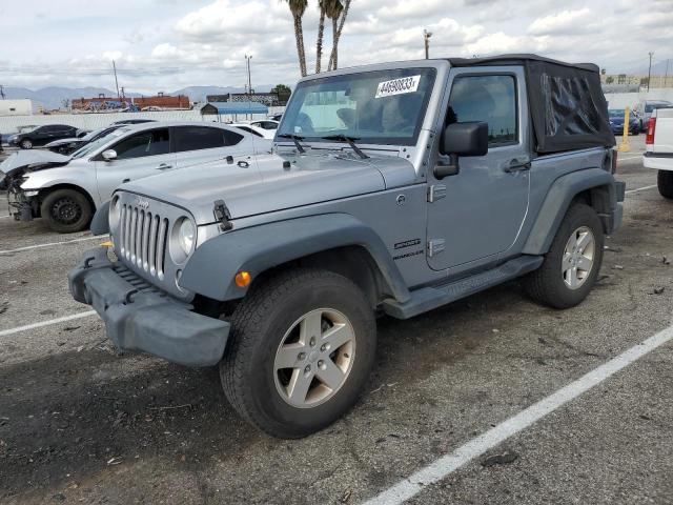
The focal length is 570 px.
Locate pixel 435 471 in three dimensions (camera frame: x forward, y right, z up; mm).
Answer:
(2699, 473, -1045)

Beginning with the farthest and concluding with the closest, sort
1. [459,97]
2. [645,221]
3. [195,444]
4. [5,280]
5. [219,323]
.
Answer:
1. [645,221]
2. [5,280]
3. [459,97]
4. [195,444]
5. [219,323]

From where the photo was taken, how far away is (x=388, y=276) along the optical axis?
3.14 metres

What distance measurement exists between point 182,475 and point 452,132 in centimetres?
234

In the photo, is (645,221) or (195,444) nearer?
(195,444)

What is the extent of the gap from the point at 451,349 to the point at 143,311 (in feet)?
7.38

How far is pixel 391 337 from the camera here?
4.30 meters

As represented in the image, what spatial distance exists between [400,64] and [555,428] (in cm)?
240

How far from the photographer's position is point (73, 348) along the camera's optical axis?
4.29 m

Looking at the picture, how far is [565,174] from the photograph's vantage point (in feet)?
14.6

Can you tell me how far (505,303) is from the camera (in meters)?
4.95

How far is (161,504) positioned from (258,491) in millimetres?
433

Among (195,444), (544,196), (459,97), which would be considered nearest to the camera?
(195,444)

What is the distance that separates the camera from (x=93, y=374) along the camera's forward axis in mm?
3852

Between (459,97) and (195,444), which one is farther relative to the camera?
(459,97)

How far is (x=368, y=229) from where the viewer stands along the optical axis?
2.96 metres

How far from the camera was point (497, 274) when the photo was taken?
13.0ft

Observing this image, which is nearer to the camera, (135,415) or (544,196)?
(135,415)

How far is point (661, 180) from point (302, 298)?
9179 millimetres

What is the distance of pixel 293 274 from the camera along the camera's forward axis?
281 centimetres

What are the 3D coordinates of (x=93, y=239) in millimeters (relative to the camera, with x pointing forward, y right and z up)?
(8195, -3522, 190)

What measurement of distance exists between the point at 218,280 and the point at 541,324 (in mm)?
2918

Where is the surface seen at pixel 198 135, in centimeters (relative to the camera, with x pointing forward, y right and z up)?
(915, -223, 189)
